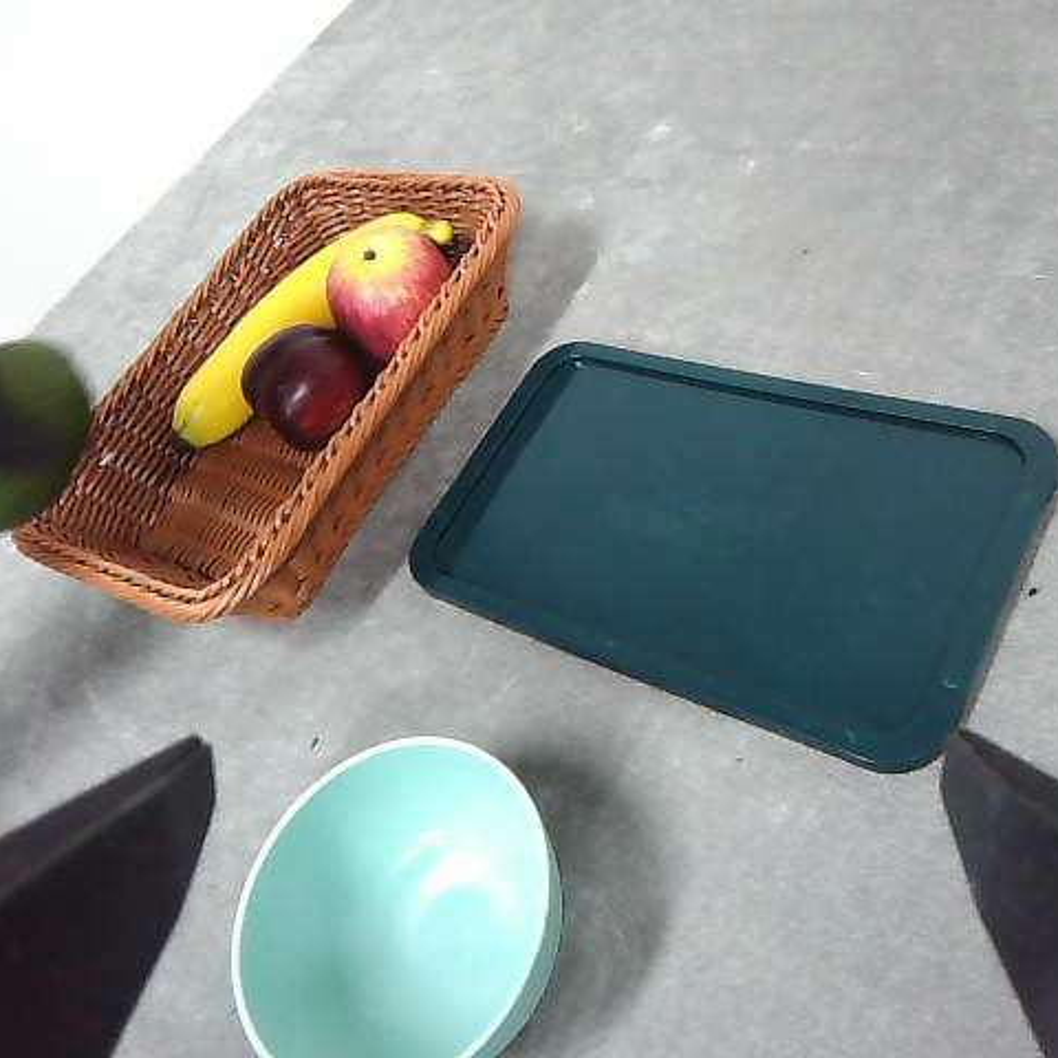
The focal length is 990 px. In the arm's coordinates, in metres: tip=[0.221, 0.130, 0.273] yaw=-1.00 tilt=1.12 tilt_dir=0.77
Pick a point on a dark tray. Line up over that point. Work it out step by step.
Dark tray: at (737, 543)
Spot straight below the gripper: below the image
Gap right in the image: about -0.019 m
Gap up in the image: about 0.220 m
Image right, in the arm's axes = (cos(yaw), sin(yaw)) = (cos(-1.00), sin(-1.00)) = (0.540, -0.841)
Image up, in the arm's axes = (-sin(yaw), cos(yaw)) = (0.841, 0.540)
Move = gap right * image right + gap up * image up = -0.019 * (0.540, -0.841) + 0.220 * (0.841, 0.540) = (0.175, 0.135) m
New position = tip + move = (0.221, 0.130) + (0.175, 0.135) = (0.396, 0.265) m
Length of the move = sqrt(0.175^2 + 0.135^2) = 0.221 m
Lined up to begin with (within 0.02 m)? 0.221 >= 0.02, so no
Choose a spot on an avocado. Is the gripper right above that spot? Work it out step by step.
Avocado: at (49, 393)
Spot straight below the gripper: below the image
Gap right in the image: about -0.253 m
Gap up in the image: about 0.239 m
Image right, in the arm's axes = (cos(yaw), sin(yaw)) = (cos(-1.00), sin(-1.00)) = (0.540, -0.841)
Image up, in the arm's axes = (-sin(yaw), cos(yaw)) = (0.841, 0.540)
Move = gap right * image right + gap up * image up = -0.253 * (0.540, -0.841) + 0.239 * (0.841, 0.540) = (0.064, 0.342) m
New position = tip + move = (0.221, 0.130) + (0.064, 0.342) = (0.285, 0.472) m
Length of the move = sqrt(0.064^2 + 0.342^2) = 0.348 m
Lined up (within 0.02 m)? 0.348 >= 0.02, so no
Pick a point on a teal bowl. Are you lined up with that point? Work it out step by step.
Teal bowl: at (397, 904)
Spot straight below the gripper: below the image
Gap right in the image: about -0.170 m
Gap up in the image: about 0.083 m
Image right, in the arm's axes = (cos(yaw), sin(yaw)) = (cos(-1.00), sin(-1.00)) = (0.540, -0.841)
Image up, in the arm's axes = (-sin(yaw), cos(yaw)) = (0.841, 0.540)
Move = gap right * image right + gap up * image up = -0.170 * (0.540, -0.841) + 0.083 * (0.841, 0.540) = (-0.022, 0.188) m
New position = tip + move = (0.221, 0.130) + (-0.022, 0.188) = (0.199, 0.318) m
Length of the move = sqrt((-0.022)^2 + 0.188^2) = 0.189 m
Lined up (within 0.02 m)? 0.189 >= 0.02, so no
